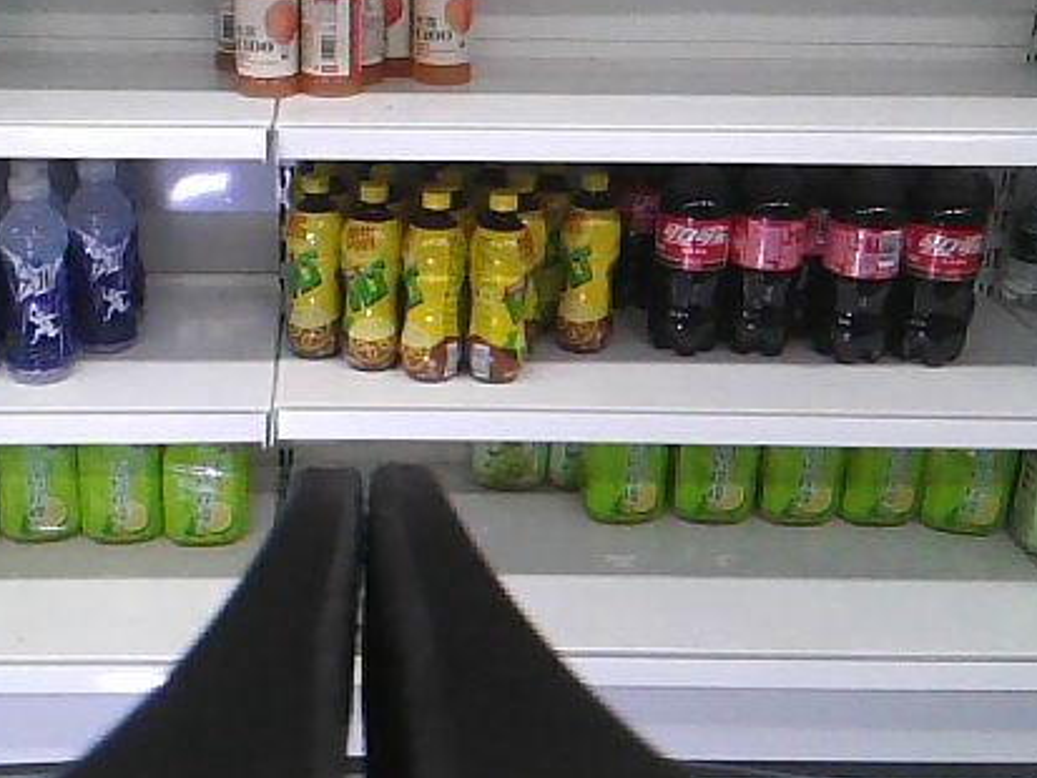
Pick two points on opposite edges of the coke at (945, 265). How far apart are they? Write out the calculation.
Real size ≈ 7.1 cm
Opposite edges: (905, 258), (979, 272)
Size in pixels = √((979 - 905)² + (272 - 258)²) = 75 px
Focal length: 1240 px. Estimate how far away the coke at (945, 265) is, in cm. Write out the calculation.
Depth = focal length × real size / size in pixels = 1240 × 7.1 / 75 = 117.4 cm
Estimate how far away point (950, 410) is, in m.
1.118
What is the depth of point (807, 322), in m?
1.207
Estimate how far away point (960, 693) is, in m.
1.168
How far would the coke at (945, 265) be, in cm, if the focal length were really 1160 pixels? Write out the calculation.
Depth = focal length × real size / size in pixels = 1160 × 7.1 / 75 = 109.8 cm
